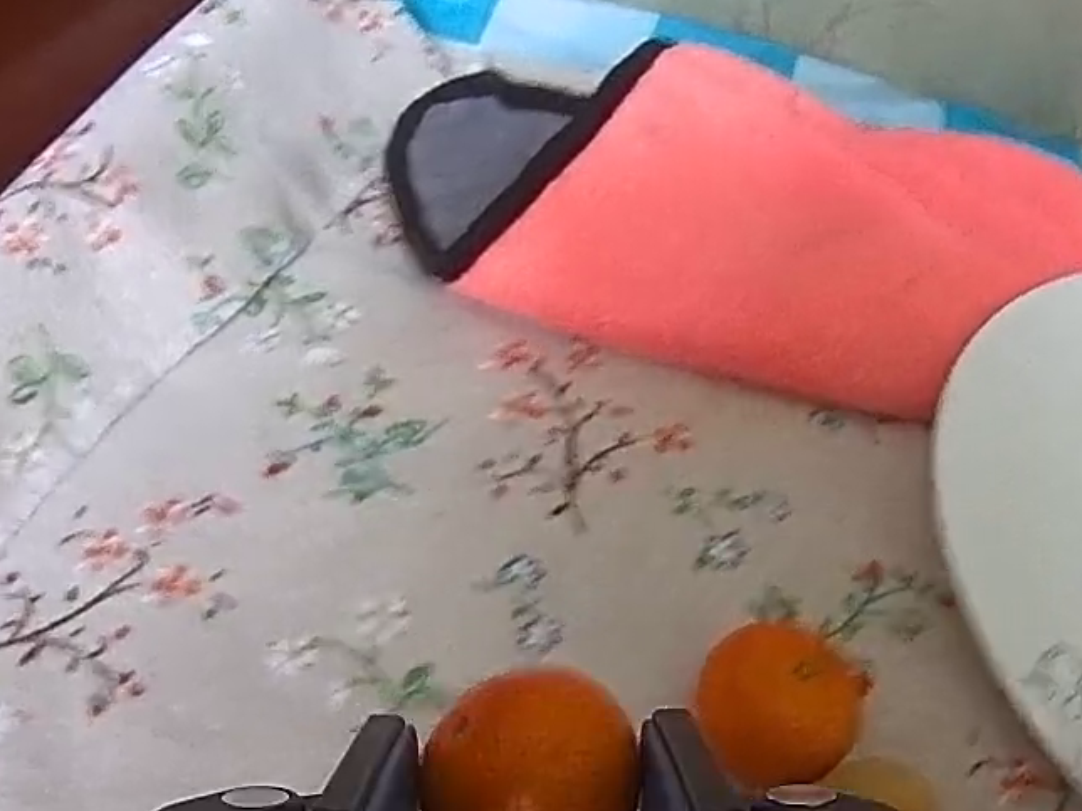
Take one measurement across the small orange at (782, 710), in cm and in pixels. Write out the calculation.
Real span ≈ 3.3 cm
Edges: (711, 650), (840, 759)
Span in the image = √((840 - 711)² + (759 - 650)²) = 169 px
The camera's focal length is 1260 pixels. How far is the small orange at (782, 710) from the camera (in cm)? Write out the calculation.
Depth = focal length · real span / span in the image = 1260 · 3.3 / 169 = 24.6 cm
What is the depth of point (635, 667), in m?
0.260
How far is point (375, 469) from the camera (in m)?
0.290
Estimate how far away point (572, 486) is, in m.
0.291
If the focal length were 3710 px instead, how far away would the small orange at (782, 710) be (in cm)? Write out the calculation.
Depth = focal length · real span / span in the image = 3710 · 3.3 / 169 = 72.4 cm
